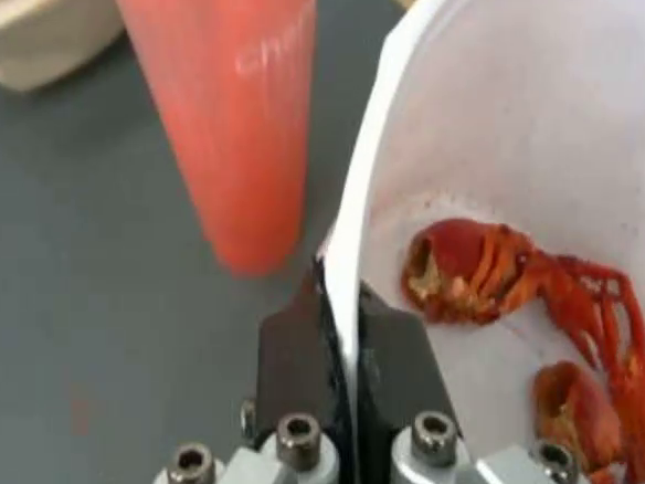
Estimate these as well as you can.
1. What's the additional depth of the spot at (226, 232) compared with the spot at (250, 109)? Use a full sentence.
The front-to-back separation from the spot at (250, 109) back to the spot at (226, 232) is 61 mm.
2. Can you tell me which is farther away, the spot at (397, 481) or the spot at (17, 401)? Use a full sentence.
Given the spot at (397, 481) and the spot at (17, 401), the farther one from the lens is the spot at (17, 401).
3. Tell me how far into the scene the spot at (40, 20) sits, measured from the camera. Use a full sentence.
The estimated depth of the spot at (40, 20) from the camera is 293 mm.
4. Which of these two is further from the camera: the spot at (389, 282), the spot at (73, 169)? Use a full sentence.
Comparing the spot at (73, 169) and the spot at (389, 282), the more distant object is the spot at (73, 169).
5. Using depth, how far is the spot at (397, 481) from the spot at (389, 282)? Use a full sentence.
As the crow flies, the spot at (397, 481) to the spot at (389, 282) is 118 mm.
